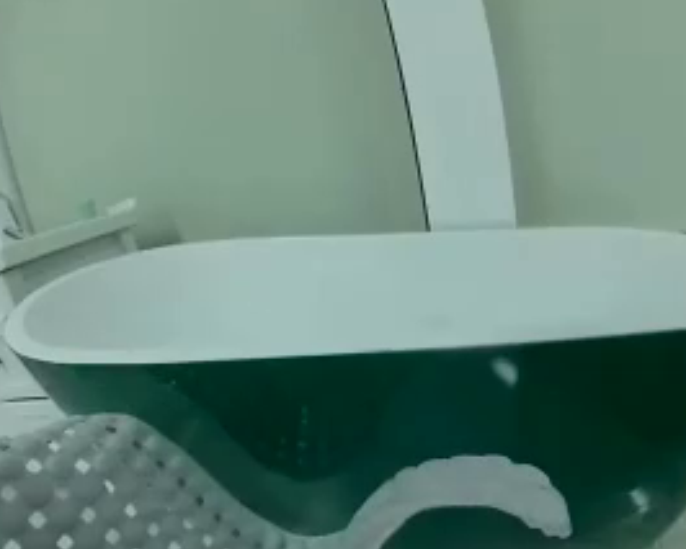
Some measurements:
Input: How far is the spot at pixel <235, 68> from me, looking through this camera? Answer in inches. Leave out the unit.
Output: 40.1
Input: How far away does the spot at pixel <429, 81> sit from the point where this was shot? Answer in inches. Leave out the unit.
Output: 34.2
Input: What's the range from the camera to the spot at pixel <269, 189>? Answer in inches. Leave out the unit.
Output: 42.9
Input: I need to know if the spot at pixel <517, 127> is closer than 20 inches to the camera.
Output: No.
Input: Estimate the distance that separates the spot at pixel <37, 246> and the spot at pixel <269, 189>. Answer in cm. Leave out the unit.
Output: 59.6
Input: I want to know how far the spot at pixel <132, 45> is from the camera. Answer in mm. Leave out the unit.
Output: 1064
